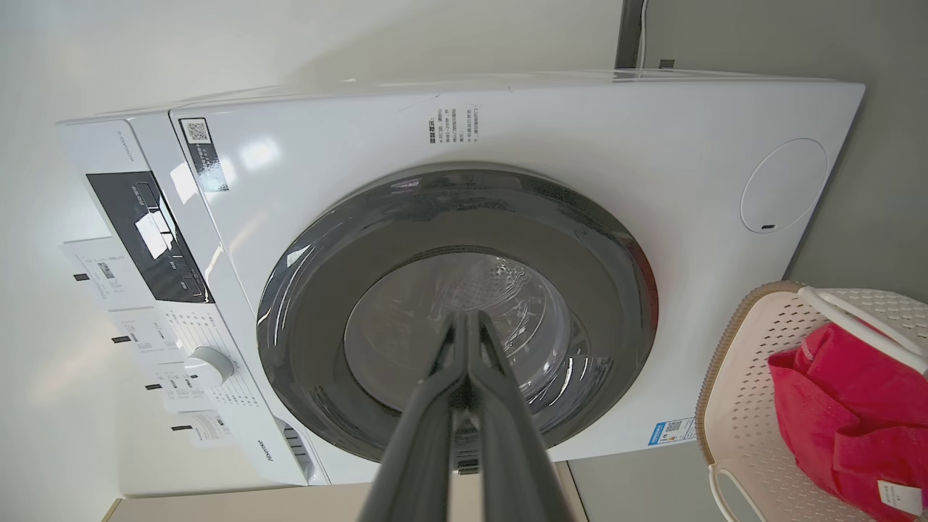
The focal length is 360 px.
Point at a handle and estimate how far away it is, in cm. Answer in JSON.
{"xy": [810, 294], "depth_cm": 32.1}
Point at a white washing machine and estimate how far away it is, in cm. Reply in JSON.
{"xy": [578, 201], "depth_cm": 35.6}
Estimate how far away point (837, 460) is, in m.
0.35
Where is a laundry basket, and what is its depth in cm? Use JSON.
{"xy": [784, 309], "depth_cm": 40.0}
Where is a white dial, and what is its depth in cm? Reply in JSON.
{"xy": [207, 365], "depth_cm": 47.8}
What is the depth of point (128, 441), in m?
1.33
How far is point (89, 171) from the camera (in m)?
0.36
